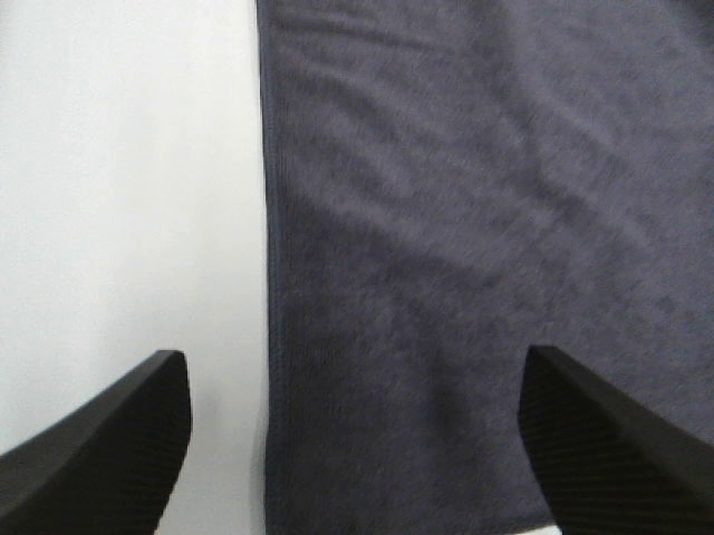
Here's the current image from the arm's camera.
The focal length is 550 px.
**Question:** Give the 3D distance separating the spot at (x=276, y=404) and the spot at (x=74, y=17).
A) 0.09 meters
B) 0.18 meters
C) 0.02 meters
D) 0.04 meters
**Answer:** B

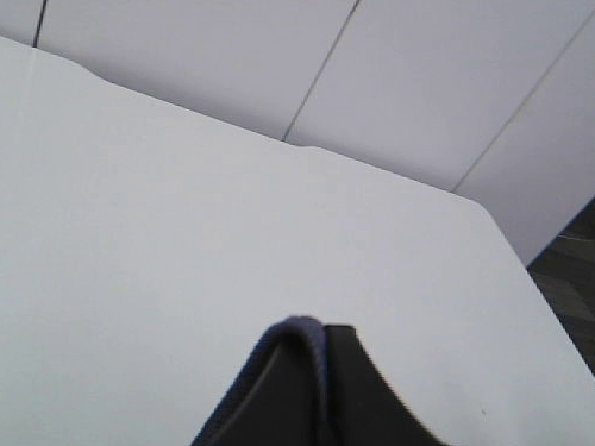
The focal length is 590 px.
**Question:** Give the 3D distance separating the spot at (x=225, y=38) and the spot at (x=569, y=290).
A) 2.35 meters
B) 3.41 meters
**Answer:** A

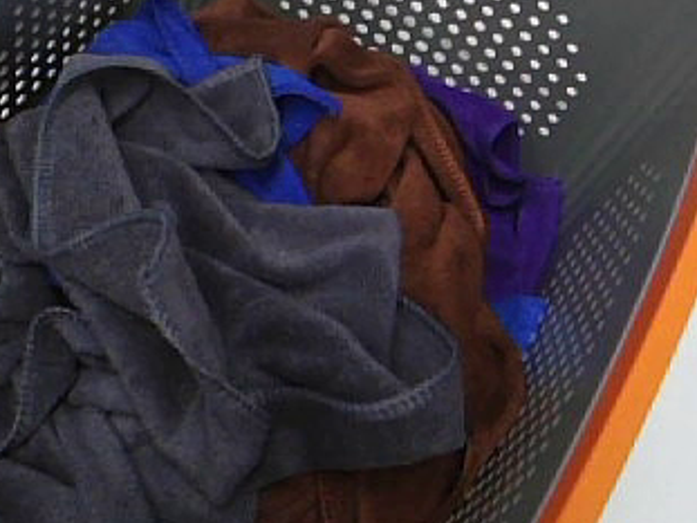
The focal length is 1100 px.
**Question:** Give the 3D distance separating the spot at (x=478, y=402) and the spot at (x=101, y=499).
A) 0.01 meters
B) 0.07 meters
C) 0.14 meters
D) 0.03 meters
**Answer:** C

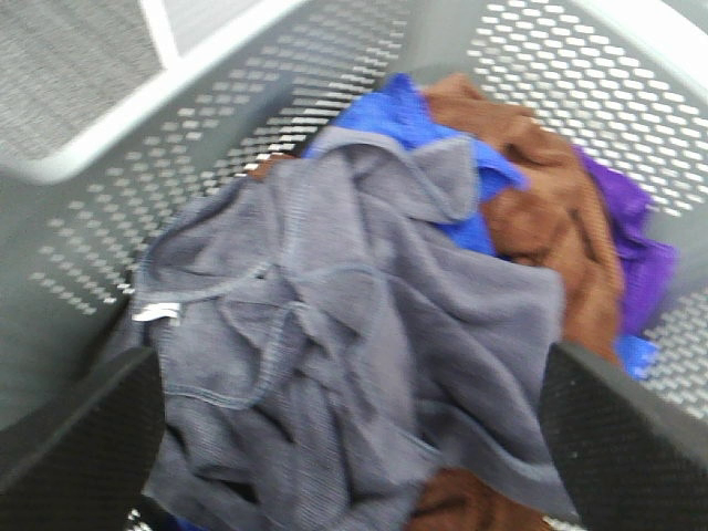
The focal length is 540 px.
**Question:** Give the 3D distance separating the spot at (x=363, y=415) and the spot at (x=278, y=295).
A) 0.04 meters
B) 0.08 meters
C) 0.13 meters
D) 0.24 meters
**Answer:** B

